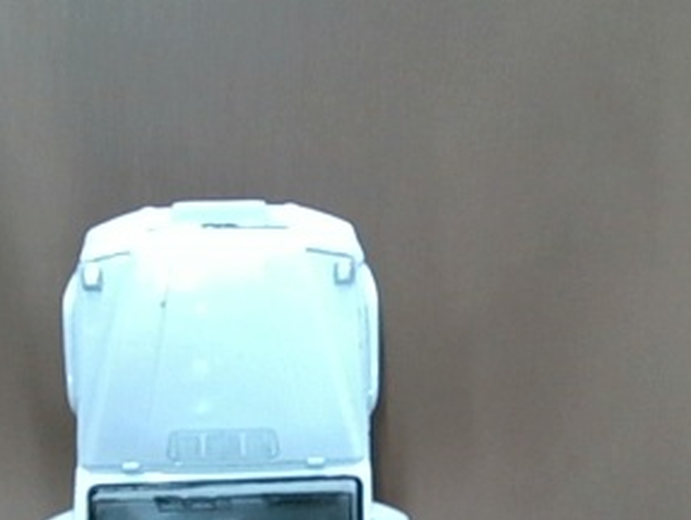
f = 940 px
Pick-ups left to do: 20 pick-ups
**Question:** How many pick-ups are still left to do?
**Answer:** There are 20 pick-ups left to do.

**Question:** Let me know the depth of the white hood at pixel (220, 381). I need it in cm. Roughly is fine.
**Answer:** 14

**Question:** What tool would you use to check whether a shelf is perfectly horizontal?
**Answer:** A spirit level.

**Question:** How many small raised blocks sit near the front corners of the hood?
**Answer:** There are two of them.

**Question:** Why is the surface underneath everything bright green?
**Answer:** It isn't green; it's brown.

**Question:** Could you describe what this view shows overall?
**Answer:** The front part of a white vehicle, which looks like a toy off-roader, is seen from above. It rests on a plain brown surface, with its windshield partly cut off at the bottom of the picture. Nothing else stands out around it.

